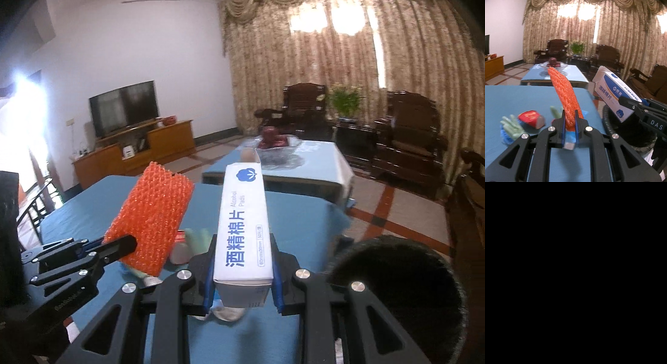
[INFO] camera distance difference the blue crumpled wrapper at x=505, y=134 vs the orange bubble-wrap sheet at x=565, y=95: 41 mm.
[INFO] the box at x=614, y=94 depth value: 157 mm.
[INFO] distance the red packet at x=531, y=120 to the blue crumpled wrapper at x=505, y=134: 109 mm.
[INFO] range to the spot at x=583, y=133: 75 mm.
